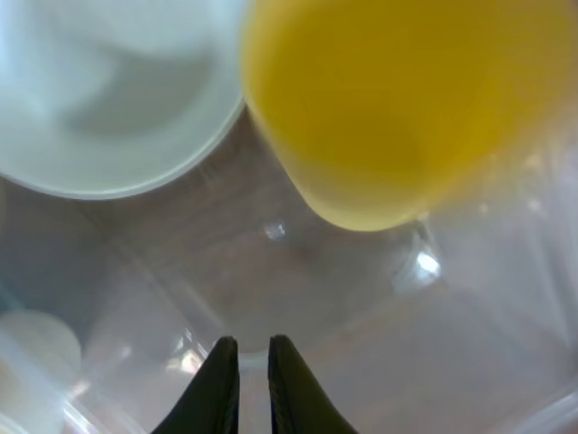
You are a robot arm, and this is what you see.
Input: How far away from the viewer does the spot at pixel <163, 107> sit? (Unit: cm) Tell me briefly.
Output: The spot at pixel <163, 107> lies at roughly 16.9 centimetres from the camera.
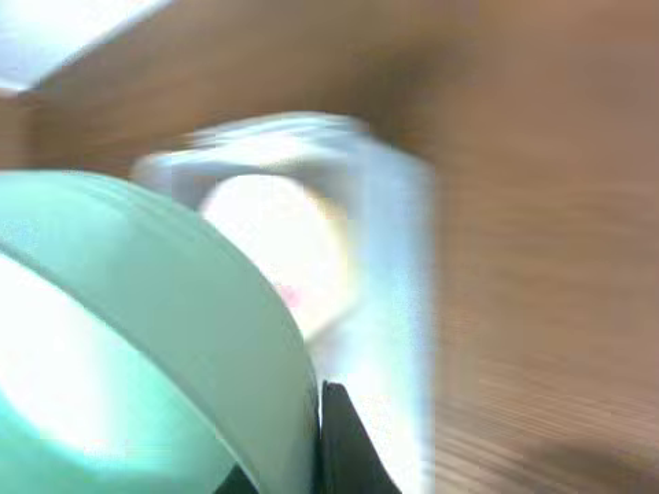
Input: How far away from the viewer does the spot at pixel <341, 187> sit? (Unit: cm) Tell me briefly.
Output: The spot at pixel <341, 187> lies at roughly 29.6 centimetres from the camera.
